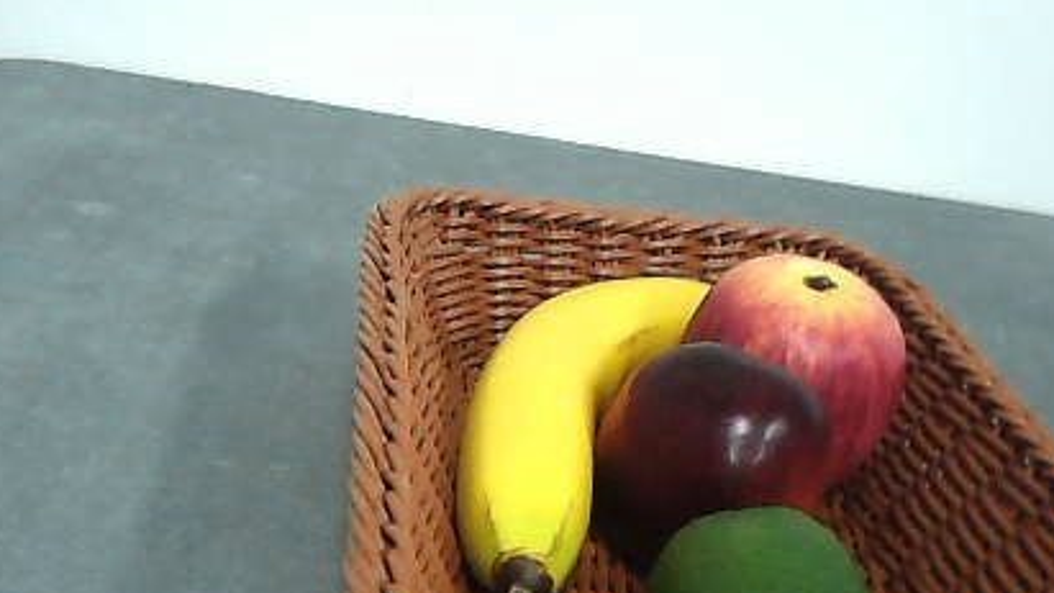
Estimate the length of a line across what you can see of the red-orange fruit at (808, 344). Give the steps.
Physical size ≈ 6.6 cm
Edge pixels: (739, 270), (885, 428)
Size in the image = √((885 − 739)² + (428 − 270)²) = 215 px
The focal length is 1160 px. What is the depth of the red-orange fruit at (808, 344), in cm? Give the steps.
Distance = focal length × physical size / size in the image = 1160 × 6.6 / 215 = 35.6 cm
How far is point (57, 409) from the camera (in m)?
0.384
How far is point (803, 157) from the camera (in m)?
0.738
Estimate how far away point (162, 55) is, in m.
0.706
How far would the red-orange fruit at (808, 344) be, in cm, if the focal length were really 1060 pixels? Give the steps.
Distance = focal length × physical size / size in the image = 1060 × 6.6 / 215 = 32.5 cm
